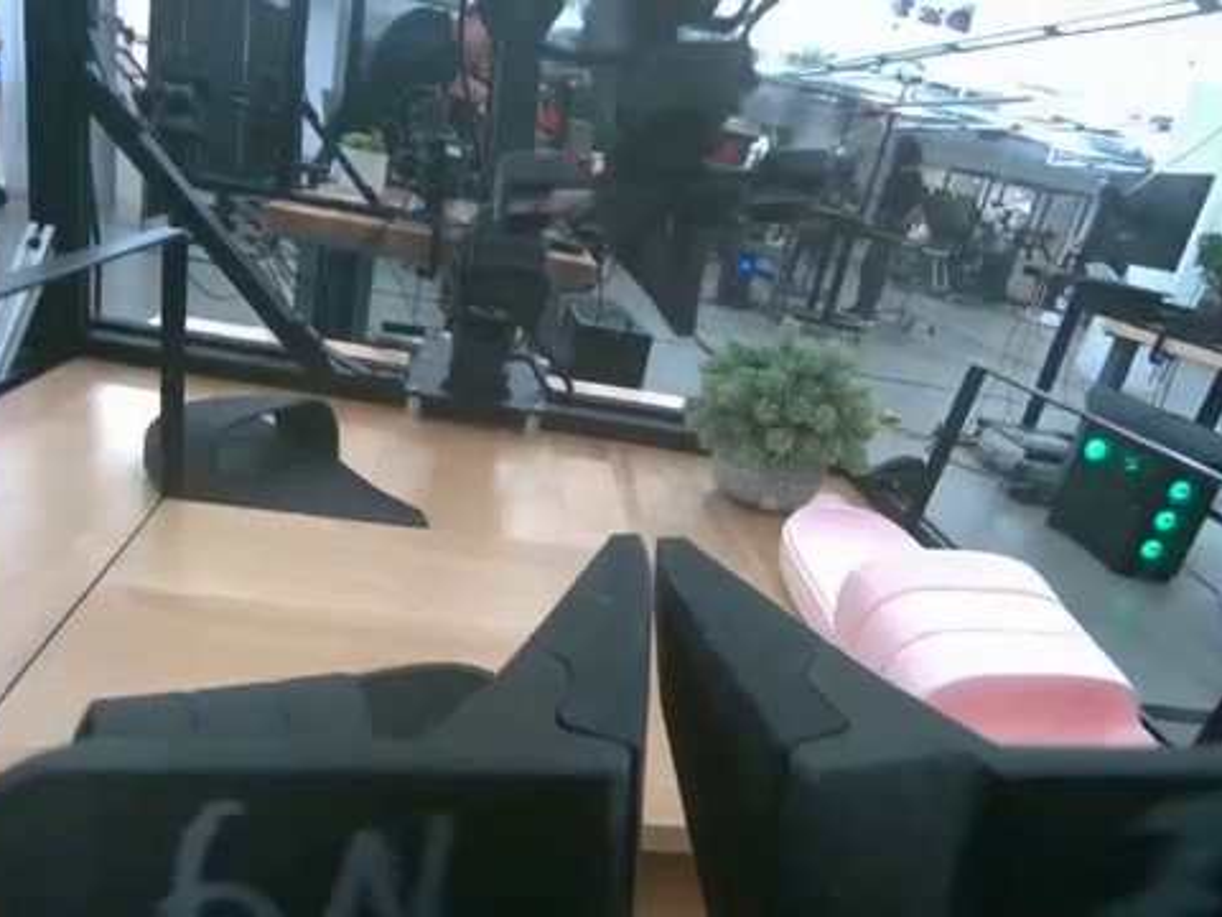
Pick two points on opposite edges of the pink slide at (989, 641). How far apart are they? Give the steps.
Actual span ~ 19.7 cm
Edges: (784, 527), (1142, 727)
Span in the image = sqrt((1142 - 784)**2 + (727 - 527)**2) = 410 px
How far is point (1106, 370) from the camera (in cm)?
363.9
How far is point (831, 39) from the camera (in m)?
4.131
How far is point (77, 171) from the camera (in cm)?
67.0
